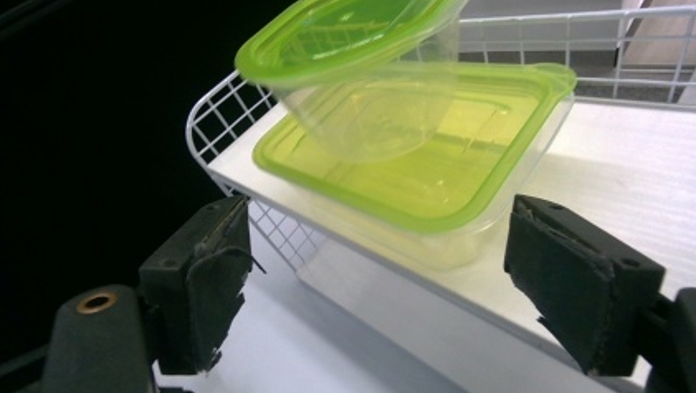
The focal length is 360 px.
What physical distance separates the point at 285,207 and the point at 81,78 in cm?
97.4

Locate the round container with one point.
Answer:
(362, 55)

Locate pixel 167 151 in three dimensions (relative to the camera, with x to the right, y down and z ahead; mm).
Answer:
(-569, -144, 1131)

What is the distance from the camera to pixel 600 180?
17.7 centimetres

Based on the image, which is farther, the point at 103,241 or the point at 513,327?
the point at 103,241

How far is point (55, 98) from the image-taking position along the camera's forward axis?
2.937 feet

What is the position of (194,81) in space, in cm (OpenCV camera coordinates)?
(-48.1, -36.0, 112.0)

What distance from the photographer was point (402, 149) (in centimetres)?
17.9

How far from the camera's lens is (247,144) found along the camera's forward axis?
345mm

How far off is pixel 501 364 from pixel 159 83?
1.121 m

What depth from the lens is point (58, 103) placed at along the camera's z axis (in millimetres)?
902

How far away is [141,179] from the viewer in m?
1.098

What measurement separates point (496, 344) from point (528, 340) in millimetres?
190

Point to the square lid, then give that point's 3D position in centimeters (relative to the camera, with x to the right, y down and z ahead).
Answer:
(429, 164), at (3.8, -1.5, 16.9)

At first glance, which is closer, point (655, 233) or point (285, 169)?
point (655, 233)

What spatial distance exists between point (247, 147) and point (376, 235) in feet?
0.616

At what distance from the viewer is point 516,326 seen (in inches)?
5.77

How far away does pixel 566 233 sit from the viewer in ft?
0.257

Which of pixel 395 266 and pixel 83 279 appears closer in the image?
pixel 395 266
